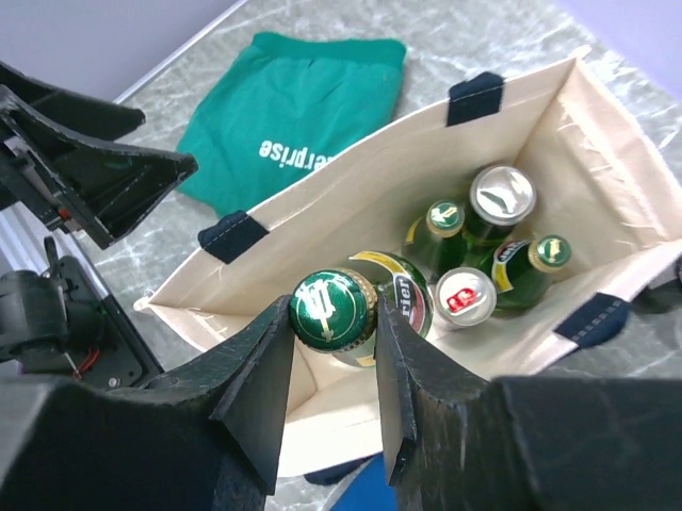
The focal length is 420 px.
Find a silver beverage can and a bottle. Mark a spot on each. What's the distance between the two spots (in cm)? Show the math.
Silver beverage can: at (465, 297), depth ≈ 36.6 cm
Bottle: at (434, 247), depth ≈ 38.0 cm
Difference in the image plane ≈ 5.0 cm
Depth difference = 38.0 - 36.6 = 1.4 cm
Distance = √(difference in the image plane² + depth difference²) = √(5.0² + 1.4²) = 5.2 cm
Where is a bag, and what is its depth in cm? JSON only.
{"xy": [610, 196], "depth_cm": 29.1}
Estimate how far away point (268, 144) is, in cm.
50.9
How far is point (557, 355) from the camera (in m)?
0.237
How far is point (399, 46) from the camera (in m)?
0.524
